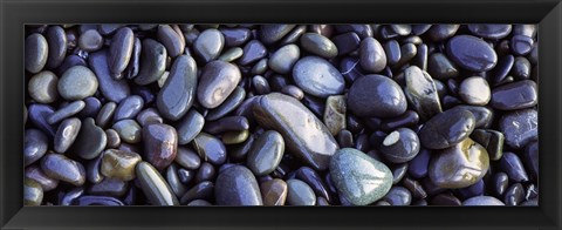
how long the flat stone at [296, 128] in real life
(Unit: cm) 9.5 centimeters.
9.5 centimeters wide hole, the speckled stone at [360, 176] pass or not
Answer yes or no. Yes.
need distance the speckled stone at [360, 176] to the flat stone at [296, 128]
(Unit: cm) 8.1 centimeters.
Looking at the flat stone at [296, 128], how wide is it, in cm? 4.0 centimeters.
